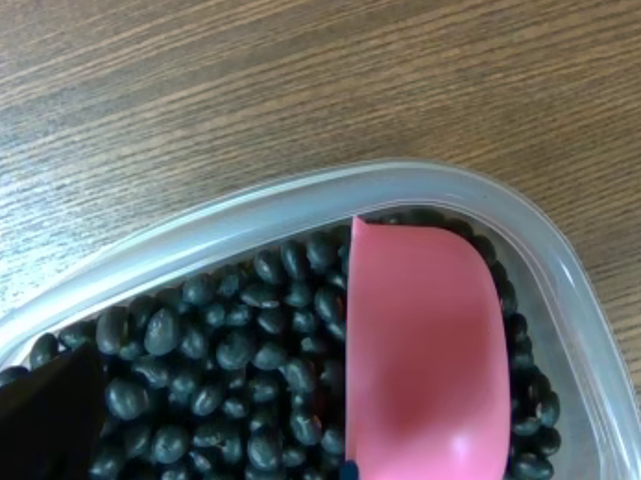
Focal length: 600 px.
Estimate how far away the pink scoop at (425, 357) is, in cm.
13.4
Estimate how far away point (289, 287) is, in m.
0.162
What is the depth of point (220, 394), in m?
0.152
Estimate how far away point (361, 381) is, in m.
0.130
